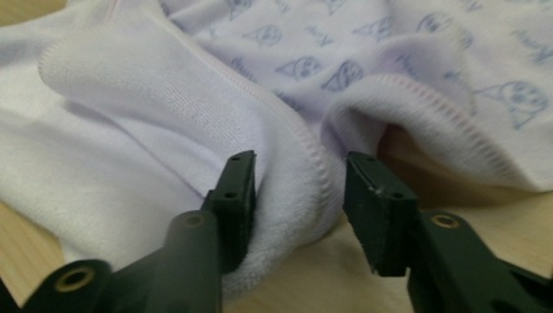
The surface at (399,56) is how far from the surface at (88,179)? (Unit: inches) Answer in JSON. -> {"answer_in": 6.8}
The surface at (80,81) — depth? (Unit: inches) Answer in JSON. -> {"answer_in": 6.6}
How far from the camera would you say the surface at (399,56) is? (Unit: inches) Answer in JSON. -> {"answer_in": 5.6}
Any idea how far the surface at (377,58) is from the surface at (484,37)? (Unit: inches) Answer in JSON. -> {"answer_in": 3.3}
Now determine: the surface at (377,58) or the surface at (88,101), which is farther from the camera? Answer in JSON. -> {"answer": "surface at (88,101)"}
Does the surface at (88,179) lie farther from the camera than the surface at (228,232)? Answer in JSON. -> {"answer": true}
